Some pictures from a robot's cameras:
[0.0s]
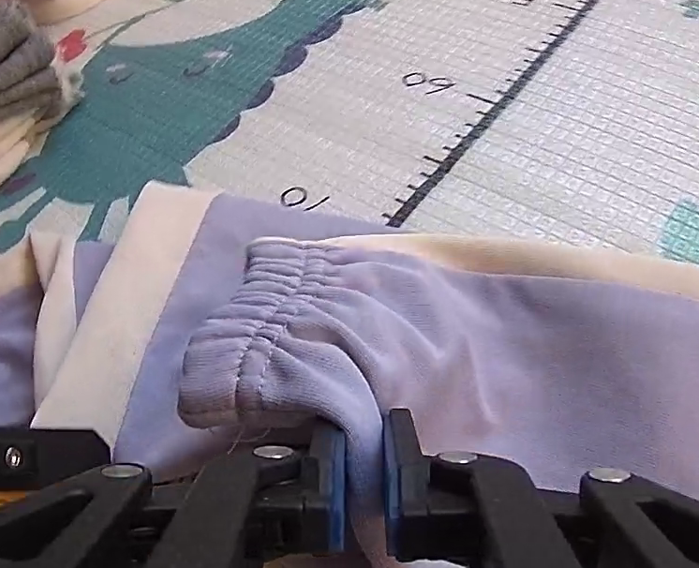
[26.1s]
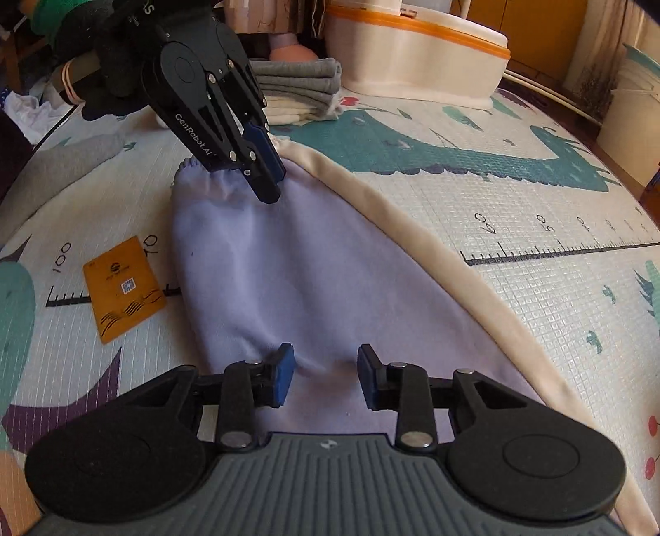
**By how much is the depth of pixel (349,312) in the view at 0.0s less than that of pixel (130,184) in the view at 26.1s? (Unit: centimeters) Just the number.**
9

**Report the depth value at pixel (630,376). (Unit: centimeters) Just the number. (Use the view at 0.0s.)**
19

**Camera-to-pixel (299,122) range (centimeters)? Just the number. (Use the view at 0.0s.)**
35

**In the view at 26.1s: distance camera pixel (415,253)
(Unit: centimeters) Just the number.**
21

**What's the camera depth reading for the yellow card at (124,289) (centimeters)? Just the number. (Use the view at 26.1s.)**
19

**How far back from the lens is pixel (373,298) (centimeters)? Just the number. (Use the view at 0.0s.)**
18

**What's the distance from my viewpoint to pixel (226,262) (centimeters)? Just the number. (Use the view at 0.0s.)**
26

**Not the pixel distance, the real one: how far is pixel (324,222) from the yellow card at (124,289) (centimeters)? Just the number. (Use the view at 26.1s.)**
16

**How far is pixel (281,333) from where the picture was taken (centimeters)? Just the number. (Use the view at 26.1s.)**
17

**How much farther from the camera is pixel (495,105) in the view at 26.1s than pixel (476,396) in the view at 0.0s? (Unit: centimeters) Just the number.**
38

